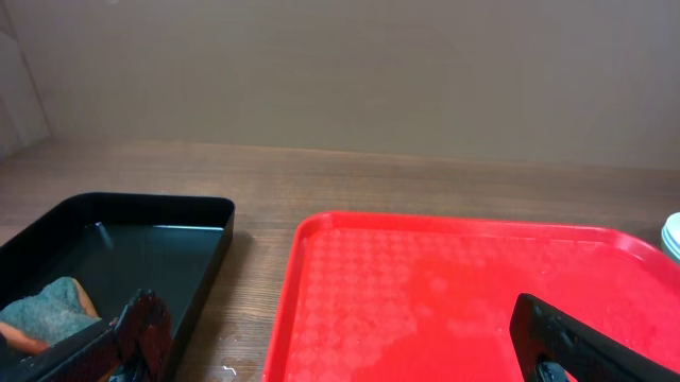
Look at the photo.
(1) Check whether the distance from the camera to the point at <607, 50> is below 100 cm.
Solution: Yes
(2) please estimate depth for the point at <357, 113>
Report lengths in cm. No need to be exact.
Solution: 59
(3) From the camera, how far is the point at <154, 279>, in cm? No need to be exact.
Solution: 33
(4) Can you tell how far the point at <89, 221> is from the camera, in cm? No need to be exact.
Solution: 39
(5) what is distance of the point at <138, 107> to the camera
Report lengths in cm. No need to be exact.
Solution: 59
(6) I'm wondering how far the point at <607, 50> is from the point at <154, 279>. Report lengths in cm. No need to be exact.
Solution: 69
